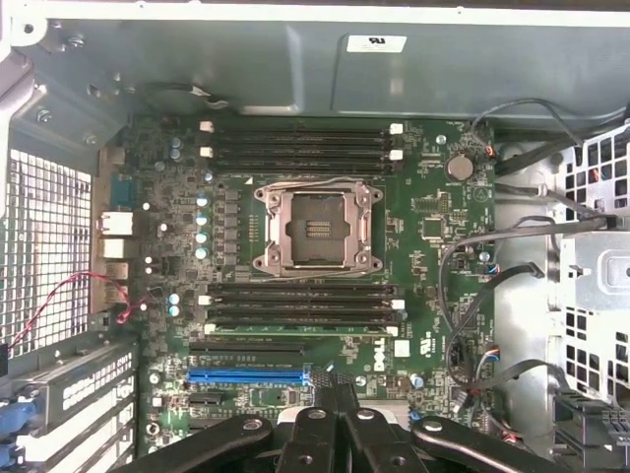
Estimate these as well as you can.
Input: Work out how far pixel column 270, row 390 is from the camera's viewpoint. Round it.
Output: 31 centimetres
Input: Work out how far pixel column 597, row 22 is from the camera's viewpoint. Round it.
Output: 17 centimetres
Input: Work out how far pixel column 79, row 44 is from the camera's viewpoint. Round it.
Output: 20 centimetres
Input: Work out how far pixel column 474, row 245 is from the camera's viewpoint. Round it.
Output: 31 centimetres
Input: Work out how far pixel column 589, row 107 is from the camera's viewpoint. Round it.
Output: 28 centimetres
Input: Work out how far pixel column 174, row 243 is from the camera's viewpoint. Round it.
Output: 31 centimetres
